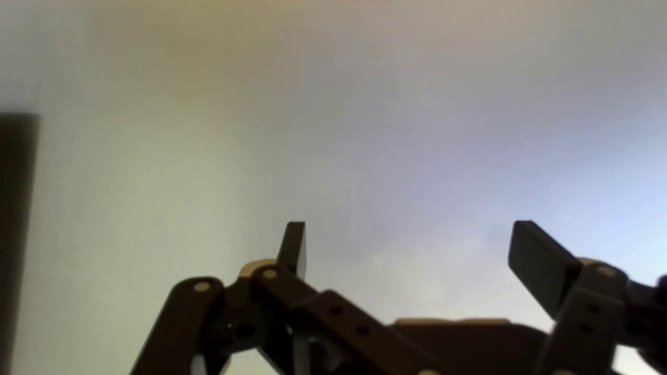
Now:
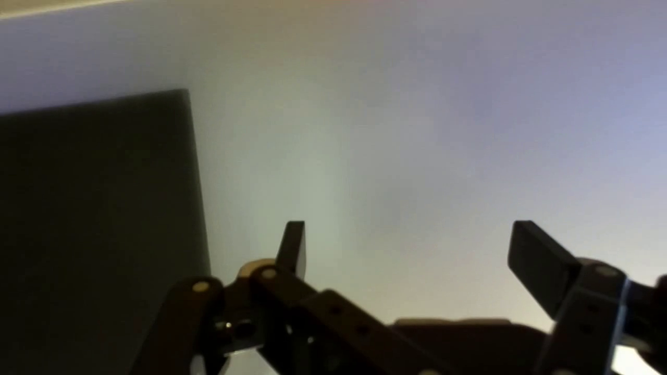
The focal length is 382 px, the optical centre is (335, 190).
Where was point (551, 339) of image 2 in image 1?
on the gripper
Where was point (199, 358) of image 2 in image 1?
on the gripper
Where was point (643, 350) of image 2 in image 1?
on the gripper
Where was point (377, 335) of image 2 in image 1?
on the gripper
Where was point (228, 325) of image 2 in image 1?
on the gripper
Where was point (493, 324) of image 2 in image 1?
on the gripper
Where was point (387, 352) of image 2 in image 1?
on the gripper
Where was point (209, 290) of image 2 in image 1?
on the gripper
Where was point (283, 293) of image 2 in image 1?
on the gripper
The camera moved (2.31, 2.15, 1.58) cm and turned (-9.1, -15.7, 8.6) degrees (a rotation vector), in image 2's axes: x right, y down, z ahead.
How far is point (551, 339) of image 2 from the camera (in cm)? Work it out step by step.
Match in image 1: it moves with the camera, so can't triangulate
Depth by eye ≈ 7.9 cm
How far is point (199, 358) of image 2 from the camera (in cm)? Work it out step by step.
Match in image 1: it moves with the camera, so can't triangulate
Depth by eye ≈ 8.7 cm
